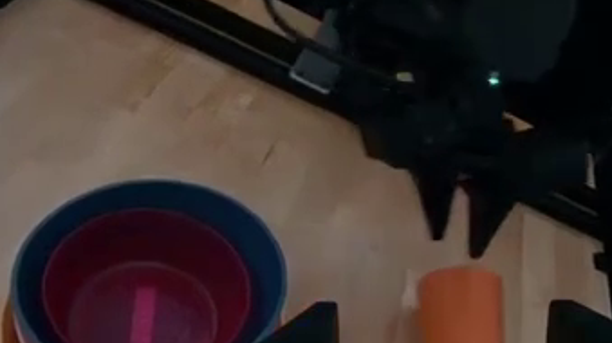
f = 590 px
What's the depth to the spot at pixel (398, 264)? Answer in metres. A rough figure will do. Return JSON. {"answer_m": 0.56}
Which sits closer to the camera, the spot at pixel (188, 67) or the spot at pixel (454, 264), in this frame? Return JSON. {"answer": "spot at pixel (454, 264)"}
Which sits further from the lens, the spot at pixel (6, 248) or the spot at pixel (71, 83)? Return JSON. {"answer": "spot at pixel (71, 83)"}
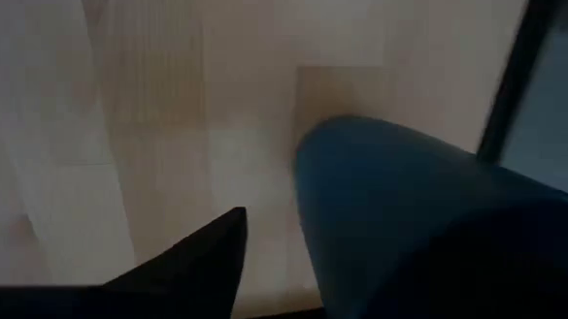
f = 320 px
What's the depth to the spot at pixel (209, 50)? Answer in metres. A rough figure will do. Return JSON. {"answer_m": 0.13}
Which sits closer to the camera, the spot at pixel (276, 283) or the spot at pixel (71, 230), in this frame? Return JSON. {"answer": "spot at pixel (71, 230)"}
Which sits further from the lens, the spot at pixel (326, 229) or the spot at pixel (233, 158)? Return JSON. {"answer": "spot at pixel (233, 158)"}
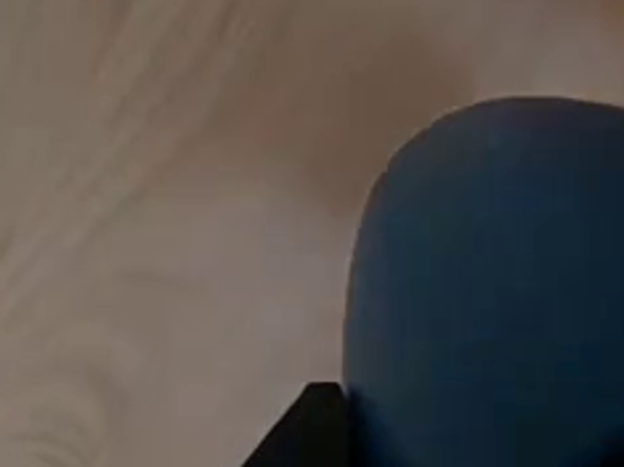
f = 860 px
What's the depth to the spot at pixel (314, 240)? Answer in metres. A rough figure will do. Return JSON. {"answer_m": 0.20}
Which sits closer to the camera, the spot at pixel (444, 65) or the spot at pixel (590, 383), in this frame? Return JSON. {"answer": "spot at pixel (590, 383)"}
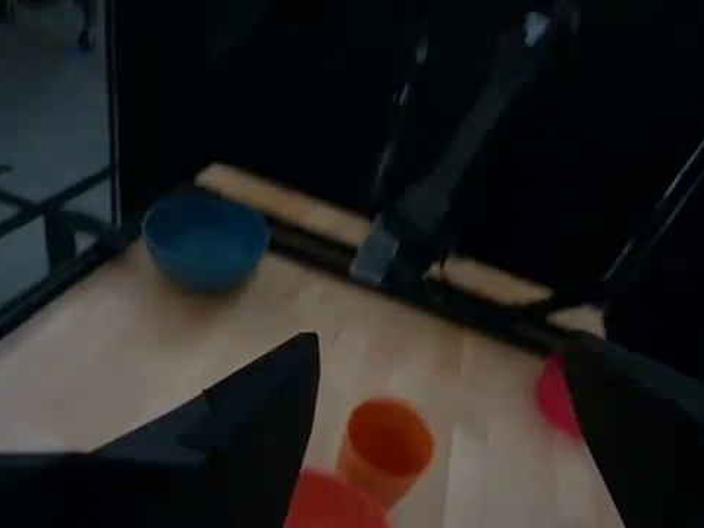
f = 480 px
What's the depth to the spot at pixel (33, 145)? Answer in metres. A rough figure will do. Return JSON. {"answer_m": 2.34}
Which sits closer to the camera, the spot at pixel (616, 409) or the spot at pixel (38, 104), in this frame? Return JSON. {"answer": "spot at pixel (616, 409)"}
